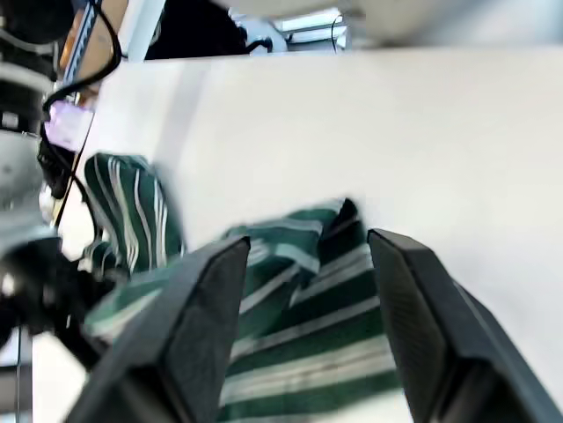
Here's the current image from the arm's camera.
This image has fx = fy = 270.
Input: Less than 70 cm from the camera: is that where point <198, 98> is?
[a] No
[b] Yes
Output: b
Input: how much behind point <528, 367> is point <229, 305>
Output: 2.7 cm
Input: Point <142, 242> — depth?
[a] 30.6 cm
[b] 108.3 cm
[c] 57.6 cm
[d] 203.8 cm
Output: a
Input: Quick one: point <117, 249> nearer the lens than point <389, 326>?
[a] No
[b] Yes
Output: a
